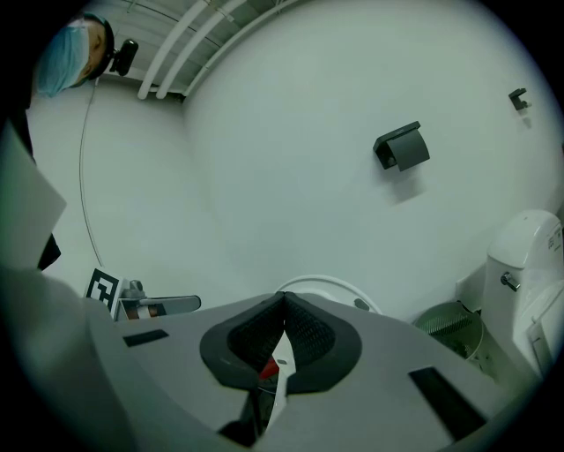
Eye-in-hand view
- farther from lens, the spot at pixel (178, 195) or the spot at pixel (346, 283): spot at pixel (178, 195)
- the spot at pixel (205, 296)/the spot at pixel (262, 291) closer to camera: spot at pixel (205, 296)
- the spot at pixel (240, 145) camera range (cm): 72
- the spot at pixel (400, 158) camera distance (cm): 33
- camera range to the spot at pixel (266, 259) (cm): 78
- the spot at pixel (262, 291) ↔ the spot at pixel (240, 145) distance (cm): 96
